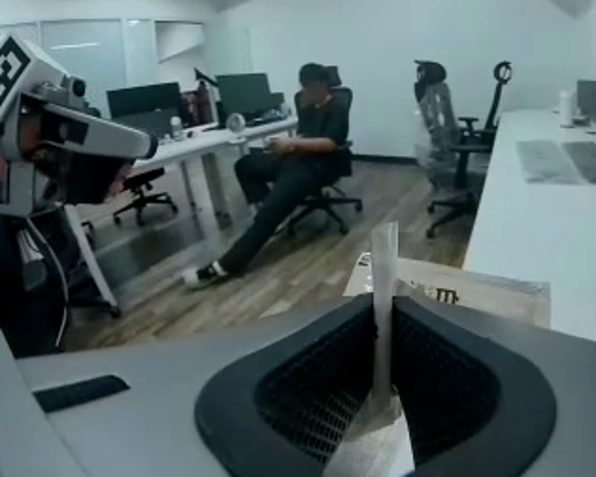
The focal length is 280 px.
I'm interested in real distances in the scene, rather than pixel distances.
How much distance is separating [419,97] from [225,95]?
1598 millimetres

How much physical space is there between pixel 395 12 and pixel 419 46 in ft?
1.63

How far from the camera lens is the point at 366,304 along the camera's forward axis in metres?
0.11

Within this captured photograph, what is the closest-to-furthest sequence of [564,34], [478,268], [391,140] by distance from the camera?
[478,268] < [564,34] < [391,140]

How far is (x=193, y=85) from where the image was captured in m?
4.35

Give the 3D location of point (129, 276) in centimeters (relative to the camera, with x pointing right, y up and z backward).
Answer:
(-115.4, -29.4, -199.8)

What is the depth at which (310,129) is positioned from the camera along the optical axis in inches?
74.19

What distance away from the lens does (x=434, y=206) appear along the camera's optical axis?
6.893ft

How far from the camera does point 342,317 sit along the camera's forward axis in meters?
0.10

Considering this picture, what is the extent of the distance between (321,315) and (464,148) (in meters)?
1.56

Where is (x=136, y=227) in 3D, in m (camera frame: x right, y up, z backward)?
(-1.516, 0.047, -2.721)

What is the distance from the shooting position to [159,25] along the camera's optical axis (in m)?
3.59

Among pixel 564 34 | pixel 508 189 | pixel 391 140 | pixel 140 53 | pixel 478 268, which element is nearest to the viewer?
pixel 478 268

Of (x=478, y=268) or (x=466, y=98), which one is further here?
(x=466, y=98)

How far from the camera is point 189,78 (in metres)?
4.26

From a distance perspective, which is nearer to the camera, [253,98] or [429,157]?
[429,157]

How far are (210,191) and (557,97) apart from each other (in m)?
3.39

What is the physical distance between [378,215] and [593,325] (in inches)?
78.79

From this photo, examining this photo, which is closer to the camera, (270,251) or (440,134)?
(440,134)

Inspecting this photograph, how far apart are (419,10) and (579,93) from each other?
191.5 cm

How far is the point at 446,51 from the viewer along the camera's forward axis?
217.5cm

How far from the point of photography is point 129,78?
11.746ft

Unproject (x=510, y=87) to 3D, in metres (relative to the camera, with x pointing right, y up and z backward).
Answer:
(1.965, 1.362, -1.926)
